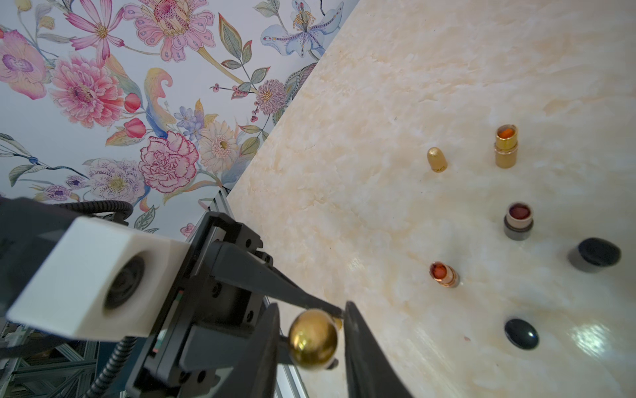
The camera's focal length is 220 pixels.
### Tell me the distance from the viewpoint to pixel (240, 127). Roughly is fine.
0.61 metres

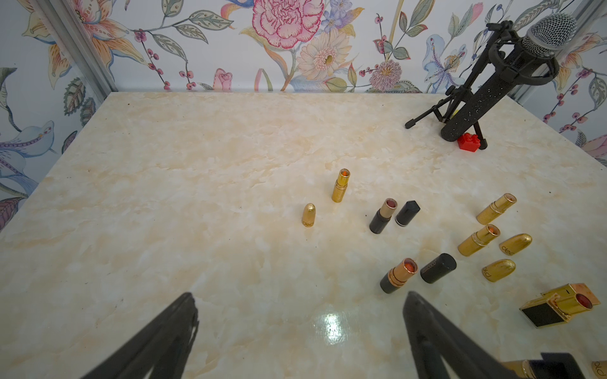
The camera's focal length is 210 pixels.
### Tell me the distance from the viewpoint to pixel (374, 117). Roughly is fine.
0.52 metres

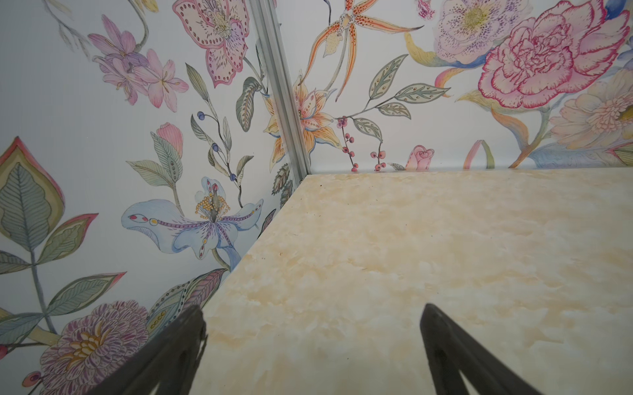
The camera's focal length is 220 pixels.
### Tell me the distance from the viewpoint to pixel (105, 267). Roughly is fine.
0.24 metres

